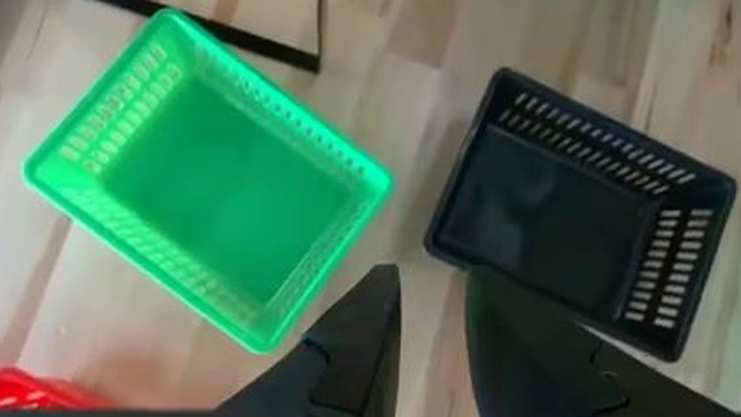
In this picture, the black basket at (580, 207) is positioned, with respect to the green basket at (227, 192), to the right.
To reach the red basket at (15, 390), the green basket at (227, 192) would have to move horizontally in the image, toward the left.
The vertical direction in the picture that takes the black basket at (580, 207) to the red basket at (15, 390) is down.
